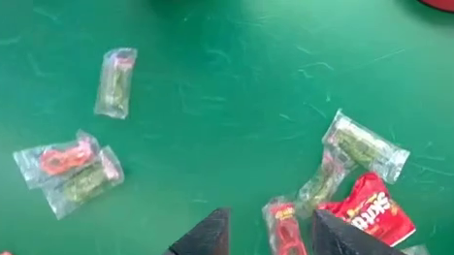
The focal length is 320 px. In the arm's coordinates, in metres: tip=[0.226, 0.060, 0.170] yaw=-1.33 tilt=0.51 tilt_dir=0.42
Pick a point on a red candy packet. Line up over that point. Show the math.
Red candy packet: pixel (368, 209)
Where the gripper would land: (279, 220)
Error right in the image ~ 0.076 m
Error up in the image ~ 0.009 m
Image right, in the arm's axes = (cos(yaw), sin(yaw)) = (cos(-1.33), sin(-1.33)) = (0.238, -0.971)
Image up, in the arm's axes = (-sin(yaw), cos(yaw)) = (0.971, 0.238)
Move = error right * image right + error up * image up = 0.076 * (0.238, -0.971) + 0.009 * (0.971, 0.238) = (0.027, -0.072) m
Goal = tip + move = (0.226, 0.060) + (0.027, -0.072) = (0.253, -0.012) m
Length of the move = sqrt(0.027**2 + (-0.072)**2) = 0.077 m
Lined up before the move (within 0.02 m)? 0.077 >= 0.02, so no
